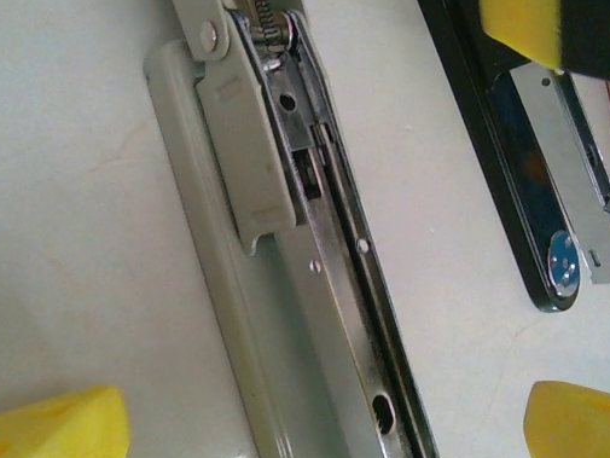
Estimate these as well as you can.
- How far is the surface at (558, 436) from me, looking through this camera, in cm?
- 8.1cm.
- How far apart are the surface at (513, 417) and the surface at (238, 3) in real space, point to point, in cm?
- 17.4cm.
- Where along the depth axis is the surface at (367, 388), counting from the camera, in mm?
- 103mm.
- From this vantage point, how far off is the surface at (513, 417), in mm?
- 181mm.
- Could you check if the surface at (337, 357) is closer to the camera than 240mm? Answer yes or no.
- Yes.
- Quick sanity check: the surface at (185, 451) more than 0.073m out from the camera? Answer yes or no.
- Yes.
